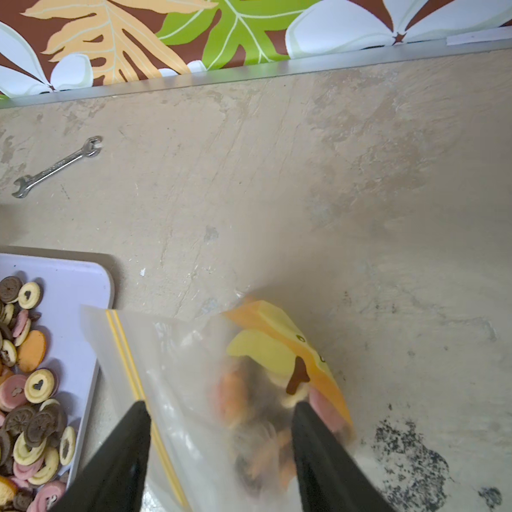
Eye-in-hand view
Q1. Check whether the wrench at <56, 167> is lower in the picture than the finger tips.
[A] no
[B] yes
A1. [A] no

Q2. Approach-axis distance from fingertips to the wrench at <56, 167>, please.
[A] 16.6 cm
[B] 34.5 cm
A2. [B] 34.5 cm

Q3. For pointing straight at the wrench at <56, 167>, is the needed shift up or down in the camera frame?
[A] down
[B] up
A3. [B] up

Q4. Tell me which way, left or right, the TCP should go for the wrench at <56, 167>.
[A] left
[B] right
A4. [A] left

